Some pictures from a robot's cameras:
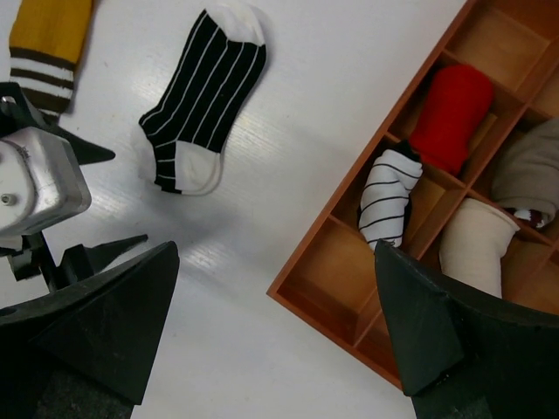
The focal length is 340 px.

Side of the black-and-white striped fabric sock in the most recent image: right.
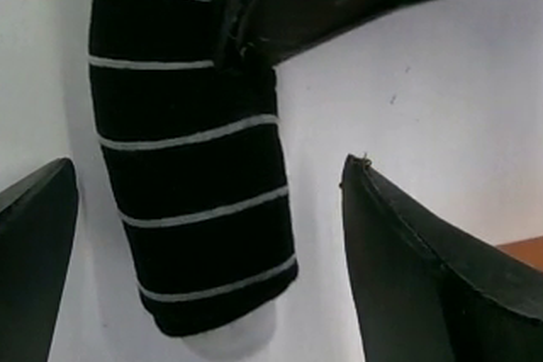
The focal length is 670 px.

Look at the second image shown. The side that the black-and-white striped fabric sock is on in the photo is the left.
